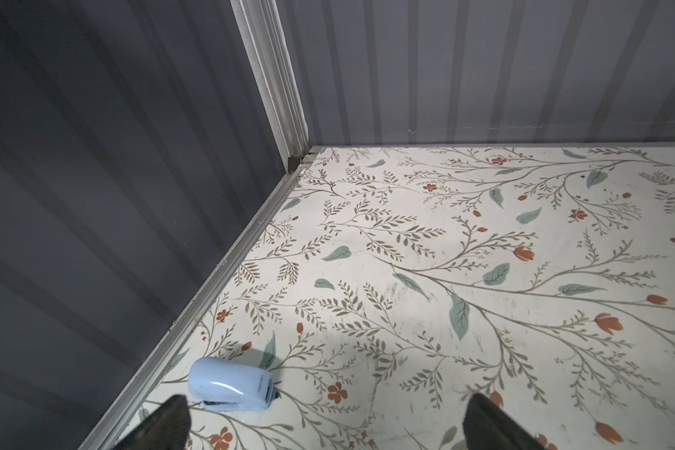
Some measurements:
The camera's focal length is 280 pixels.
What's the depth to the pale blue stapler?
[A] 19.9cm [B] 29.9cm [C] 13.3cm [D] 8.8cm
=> [A] 19.9cm
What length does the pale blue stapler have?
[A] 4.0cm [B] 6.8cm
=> [B] 6.8cm
